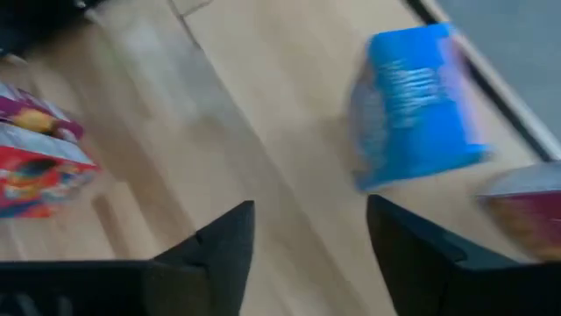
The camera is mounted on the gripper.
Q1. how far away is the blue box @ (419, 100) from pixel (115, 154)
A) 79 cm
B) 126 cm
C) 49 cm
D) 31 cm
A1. D)

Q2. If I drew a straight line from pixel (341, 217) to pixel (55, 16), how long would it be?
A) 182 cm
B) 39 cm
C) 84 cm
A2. B)

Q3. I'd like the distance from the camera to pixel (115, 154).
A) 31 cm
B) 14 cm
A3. A)

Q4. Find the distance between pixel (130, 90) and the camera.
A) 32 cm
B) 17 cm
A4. A)

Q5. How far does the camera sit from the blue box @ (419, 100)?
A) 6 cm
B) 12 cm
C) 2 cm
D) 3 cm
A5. B)

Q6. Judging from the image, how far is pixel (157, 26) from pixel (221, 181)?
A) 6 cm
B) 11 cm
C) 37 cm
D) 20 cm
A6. D)

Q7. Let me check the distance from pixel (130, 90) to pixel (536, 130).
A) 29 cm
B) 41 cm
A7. B)

